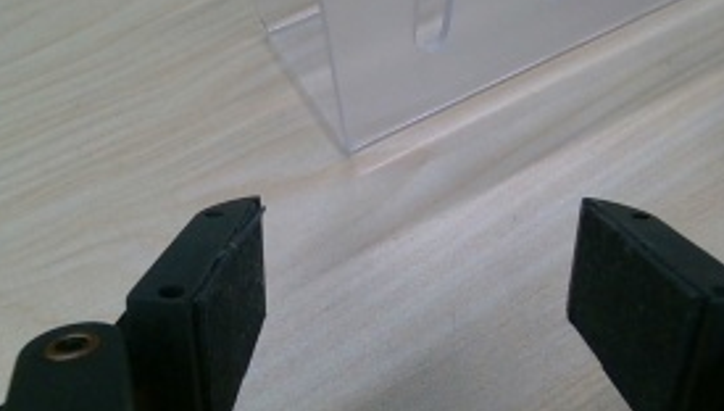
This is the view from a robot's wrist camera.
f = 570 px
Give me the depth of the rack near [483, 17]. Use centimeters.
Approximately 15.5 centimeters.
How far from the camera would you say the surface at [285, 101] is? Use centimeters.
18.6 centimeters or so.
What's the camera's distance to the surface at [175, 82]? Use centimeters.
Somewhere near 19.5 centimeters.
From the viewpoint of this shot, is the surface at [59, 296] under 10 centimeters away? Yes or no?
No.
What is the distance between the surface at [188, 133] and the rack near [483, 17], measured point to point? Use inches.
Just about 3.7 inches.
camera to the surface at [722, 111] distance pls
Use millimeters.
It's 168 millimeters away.
